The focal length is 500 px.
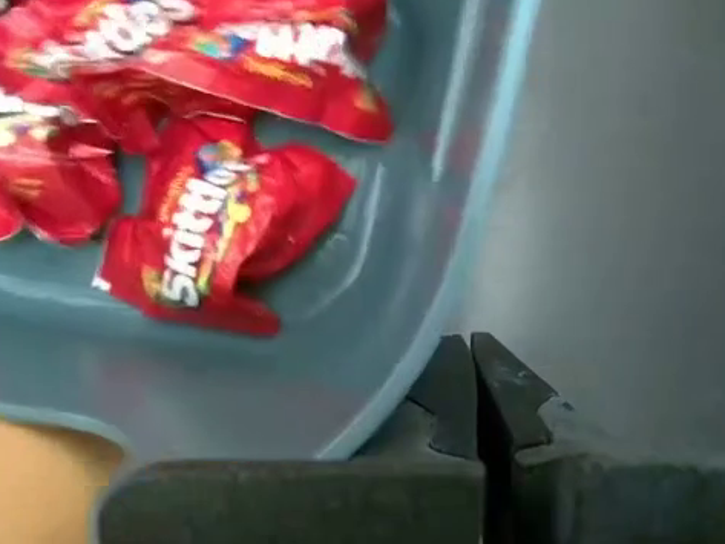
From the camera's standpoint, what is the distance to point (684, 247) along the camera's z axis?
175mm

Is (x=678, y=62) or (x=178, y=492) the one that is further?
(x=678, y=62)

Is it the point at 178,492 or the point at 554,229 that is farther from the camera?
the point at 554,229

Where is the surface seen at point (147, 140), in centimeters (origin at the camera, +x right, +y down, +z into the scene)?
(-6.9, -4.3, 16.8)

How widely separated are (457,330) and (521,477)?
0.394 feet

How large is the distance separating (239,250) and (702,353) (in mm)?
169

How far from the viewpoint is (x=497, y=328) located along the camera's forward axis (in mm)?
178

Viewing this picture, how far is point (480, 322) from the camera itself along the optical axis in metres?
0.178

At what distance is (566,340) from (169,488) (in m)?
0.166

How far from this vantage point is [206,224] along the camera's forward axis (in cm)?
15.9

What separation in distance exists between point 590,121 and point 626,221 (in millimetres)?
40

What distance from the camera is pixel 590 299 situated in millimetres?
176

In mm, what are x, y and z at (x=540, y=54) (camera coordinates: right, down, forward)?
(69, -84, 184)

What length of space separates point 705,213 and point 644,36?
0.241ft

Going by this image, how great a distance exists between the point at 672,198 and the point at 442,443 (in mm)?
166

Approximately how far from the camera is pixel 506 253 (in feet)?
0.589

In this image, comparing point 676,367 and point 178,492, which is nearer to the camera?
point 178,492

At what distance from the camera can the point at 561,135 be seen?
7.14 inches

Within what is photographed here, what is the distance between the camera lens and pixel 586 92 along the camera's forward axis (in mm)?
182

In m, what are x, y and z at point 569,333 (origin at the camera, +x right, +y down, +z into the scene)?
(0.077, 0.023, 0.176)

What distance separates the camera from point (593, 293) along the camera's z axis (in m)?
0.176
